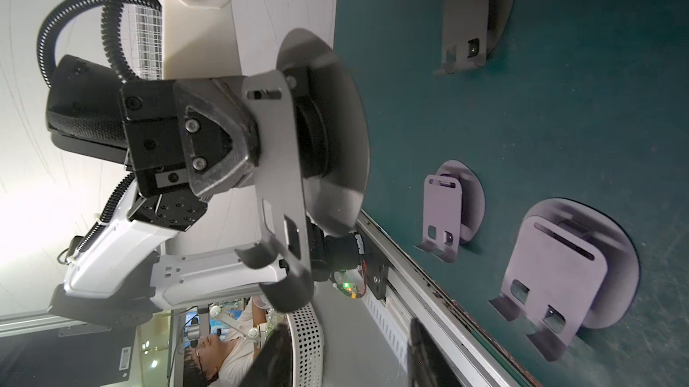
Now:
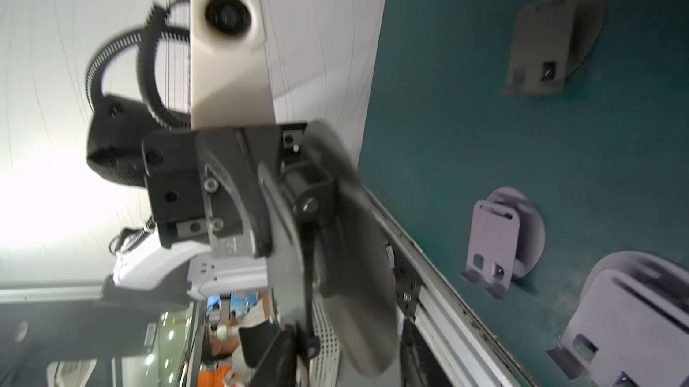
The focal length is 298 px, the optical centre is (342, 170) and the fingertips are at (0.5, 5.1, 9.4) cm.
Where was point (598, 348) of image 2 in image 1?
[529, 289]
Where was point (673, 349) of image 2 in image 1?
[583, 276]
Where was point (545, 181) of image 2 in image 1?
[480, 149]
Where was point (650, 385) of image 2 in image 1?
[569, 312]
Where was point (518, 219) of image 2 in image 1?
[460, 187]
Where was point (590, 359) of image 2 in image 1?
[524, 300]
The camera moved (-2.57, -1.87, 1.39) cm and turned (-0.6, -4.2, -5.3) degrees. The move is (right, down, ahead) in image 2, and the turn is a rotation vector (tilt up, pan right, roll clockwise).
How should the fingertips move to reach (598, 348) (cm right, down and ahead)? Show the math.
Same point in image 1: (529, 289)
Lens distortion: small
With the camera's turn undone = (529, 289) rotated by (0.6, 4.2, 5.3) degrees = (547, 310)
Parallax in x = 547 - 598 = -51 px
Pixels from centre = 547 - 342 = 205 px
Depth = (focal length * move right - pixels from centre * move ahead) / parallax = (298 * (-2.57) - 205 * 1.39) / (-51) = (-765.86 - 284.95) / (-51) = -1050.81 / (-51) = 20.6 cm
Right of the camera ~ 17.7 cm
Down from the camera ~ 11.5 cm
Offset = (right, down, depth) - fingertips = (17.7, 11.5, 20.6) - (0.5, 5.1, 9.4) = (17.2, 6.4, 11.2) cm
If I closed now, would that point be between the fingertips? no
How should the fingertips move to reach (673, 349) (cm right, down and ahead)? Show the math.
Same point in image 1: (583, 276)
Lens distortion: small
With the camera's turn undone = (583, 276) rotated by (0.6, 4.2, 5.3) degrees = (609, 303)
Parallax in x = 609 - 673 = -64 px
Pixels from centre = 609 - 342 = 267 px
Depth = (focal length * move right - pixels from centre * move ahead) / parallax = (298 * (-2.57) - 267 * 1.39) / (-64) = (-765.86 - 371.13) / (-64) = -1136.99 / (-64) = 17.8 cm
Right of the camera ~ 19.8 cm
Down from the camera ~ 10.1 cm
Offset = (right, down, depth) - fingertips = (19.8, 10.1, 17.8) - (0.5, 5.1, 9.4) = (19.3, 5.0, 8.4) cm
If I closed now, would that point be between the fingertips? no
